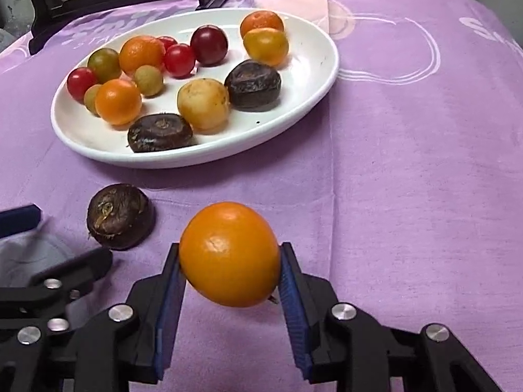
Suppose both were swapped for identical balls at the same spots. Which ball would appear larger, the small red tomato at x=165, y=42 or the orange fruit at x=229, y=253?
The orange fruit
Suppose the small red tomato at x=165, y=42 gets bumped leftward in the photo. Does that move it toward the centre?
No
